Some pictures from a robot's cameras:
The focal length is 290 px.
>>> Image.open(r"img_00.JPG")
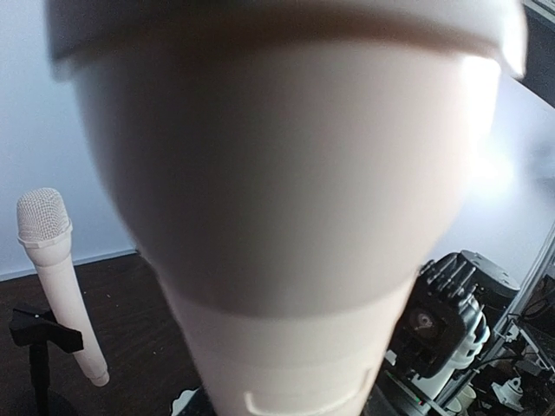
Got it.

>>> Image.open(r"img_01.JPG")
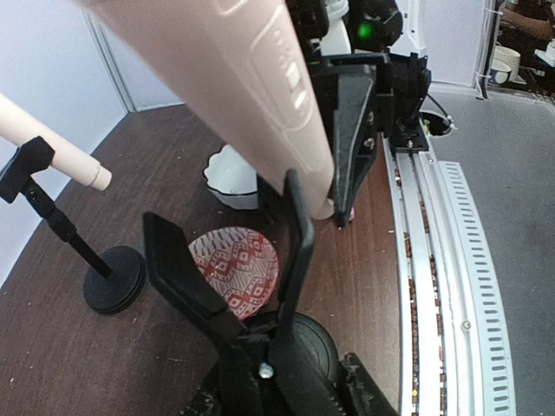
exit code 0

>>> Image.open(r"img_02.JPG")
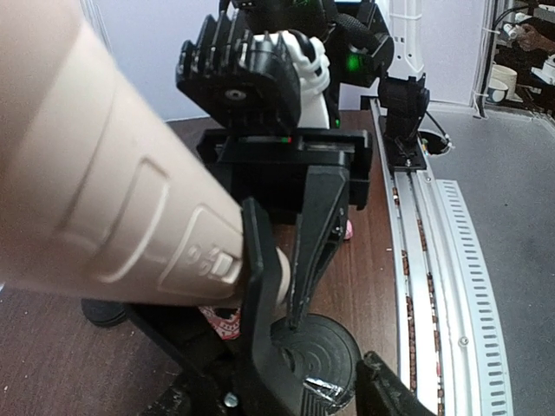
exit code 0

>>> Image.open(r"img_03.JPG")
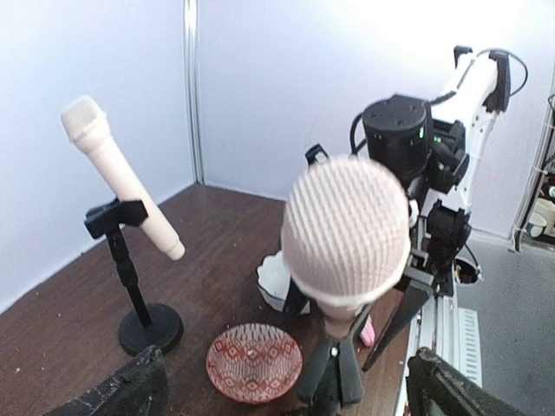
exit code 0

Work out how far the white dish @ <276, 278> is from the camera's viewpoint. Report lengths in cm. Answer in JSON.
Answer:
{"answer_cm": 51.5}
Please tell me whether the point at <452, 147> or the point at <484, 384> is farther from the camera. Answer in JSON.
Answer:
{"answer": "point at <484, 384>"}
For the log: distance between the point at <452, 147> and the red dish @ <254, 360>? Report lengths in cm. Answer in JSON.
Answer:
{"answer_cm": 36.4}
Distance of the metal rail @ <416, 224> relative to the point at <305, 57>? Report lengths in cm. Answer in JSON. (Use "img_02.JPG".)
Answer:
{"answer_cm": 34.2}
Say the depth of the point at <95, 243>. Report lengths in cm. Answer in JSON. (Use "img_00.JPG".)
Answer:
{"answer_cm": 67.9}
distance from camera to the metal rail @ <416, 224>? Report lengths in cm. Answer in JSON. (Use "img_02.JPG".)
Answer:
{"answer_cm": 38.6}
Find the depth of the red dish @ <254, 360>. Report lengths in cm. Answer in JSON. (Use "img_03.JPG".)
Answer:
{"answer_cm": 36.9}
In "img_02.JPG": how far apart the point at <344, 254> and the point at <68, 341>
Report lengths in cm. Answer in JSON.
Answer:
{"answer_cm": 41.0}
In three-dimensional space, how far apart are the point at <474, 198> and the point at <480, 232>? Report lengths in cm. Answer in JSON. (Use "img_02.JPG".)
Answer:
{"answer_cm": 7.6}
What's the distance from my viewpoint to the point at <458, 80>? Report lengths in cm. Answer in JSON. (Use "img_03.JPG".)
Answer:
{"answer_cm": 32.7}
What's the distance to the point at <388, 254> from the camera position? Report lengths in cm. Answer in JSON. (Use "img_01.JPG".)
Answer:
{"answer_cm": 34.1}
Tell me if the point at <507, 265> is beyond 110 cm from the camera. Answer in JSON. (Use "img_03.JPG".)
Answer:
{"answer": false}
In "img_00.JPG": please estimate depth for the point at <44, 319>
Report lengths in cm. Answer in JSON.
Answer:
{"answer_cm": 20.1}
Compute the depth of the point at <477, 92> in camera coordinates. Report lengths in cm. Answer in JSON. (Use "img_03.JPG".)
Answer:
{"answer_cm": 30.7}
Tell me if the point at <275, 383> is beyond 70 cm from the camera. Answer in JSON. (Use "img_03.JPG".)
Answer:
{"answer": false}
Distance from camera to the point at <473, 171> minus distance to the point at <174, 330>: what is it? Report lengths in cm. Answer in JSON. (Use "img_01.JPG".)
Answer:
{"answer_cm": 9.7}
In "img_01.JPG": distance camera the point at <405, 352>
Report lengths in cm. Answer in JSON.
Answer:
{"answer_cm": 26.0}
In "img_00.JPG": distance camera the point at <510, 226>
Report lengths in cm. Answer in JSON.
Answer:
{"answer_cm": 57.9}
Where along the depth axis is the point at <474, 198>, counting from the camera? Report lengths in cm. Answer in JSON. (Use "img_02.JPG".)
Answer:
{"answer_cm": 40.4}
